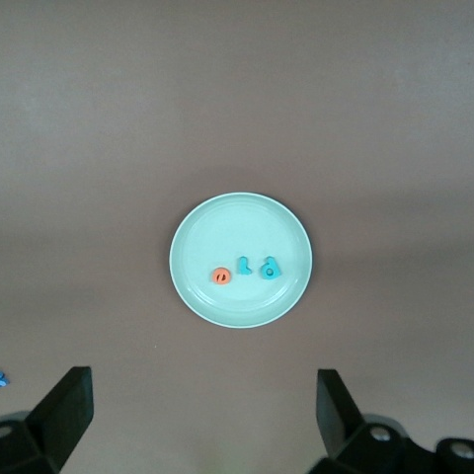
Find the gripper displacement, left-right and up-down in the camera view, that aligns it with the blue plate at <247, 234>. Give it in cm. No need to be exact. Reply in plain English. 3 centimeters to the right and 2 centimeters up, then it's aligned.
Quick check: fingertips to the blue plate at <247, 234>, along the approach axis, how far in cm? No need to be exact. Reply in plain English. Roughly 38 centimeters.
